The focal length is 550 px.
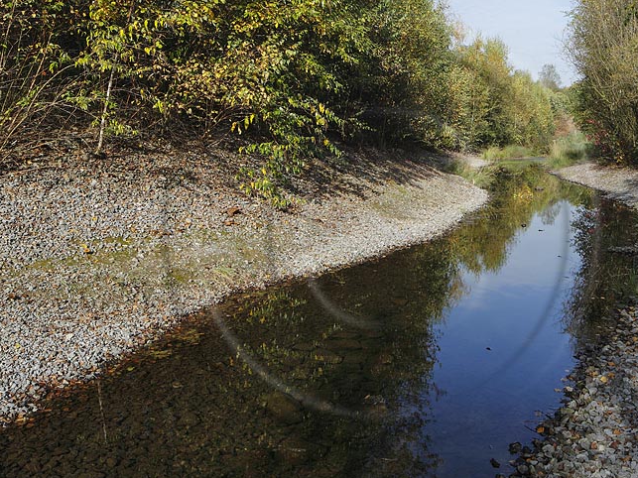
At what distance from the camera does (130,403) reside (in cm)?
972

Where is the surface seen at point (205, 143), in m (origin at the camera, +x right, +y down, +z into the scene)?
(-4.73, -4.09, 23.88)

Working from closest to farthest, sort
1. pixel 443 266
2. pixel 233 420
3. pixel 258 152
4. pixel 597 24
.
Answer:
pixel 233 420 < pixel 443 266 < pixel 258 152 < pixel 597 24

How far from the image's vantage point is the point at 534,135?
251ft

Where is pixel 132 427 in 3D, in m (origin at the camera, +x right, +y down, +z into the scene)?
(-2.87, 2.94, 9.01)

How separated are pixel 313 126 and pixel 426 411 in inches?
840

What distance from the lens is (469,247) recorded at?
23.0 m

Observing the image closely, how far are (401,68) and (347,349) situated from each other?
24.1 m

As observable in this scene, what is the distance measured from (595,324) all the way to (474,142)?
49556 mm

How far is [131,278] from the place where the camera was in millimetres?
14484

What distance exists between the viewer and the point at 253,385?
34.4 feet

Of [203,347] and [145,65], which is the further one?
[145,65]

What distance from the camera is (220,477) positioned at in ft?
25.5

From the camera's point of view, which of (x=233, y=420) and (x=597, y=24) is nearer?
(x=233, y=420)

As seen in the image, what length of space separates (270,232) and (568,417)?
1241 centimetres

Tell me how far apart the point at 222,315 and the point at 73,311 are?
10.5 feet

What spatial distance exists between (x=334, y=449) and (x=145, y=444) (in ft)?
9.23

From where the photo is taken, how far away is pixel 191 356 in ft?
37.8

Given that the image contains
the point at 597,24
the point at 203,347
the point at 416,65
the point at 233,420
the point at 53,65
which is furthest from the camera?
the point at 597,24

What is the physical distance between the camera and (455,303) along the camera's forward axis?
1572 centimetres

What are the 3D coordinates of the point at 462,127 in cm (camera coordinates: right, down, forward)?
(1216, -942, 4489)

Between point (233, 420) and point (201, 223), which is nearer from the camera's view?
point (233, 420)

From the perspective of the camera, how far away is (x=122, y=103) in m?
21.1
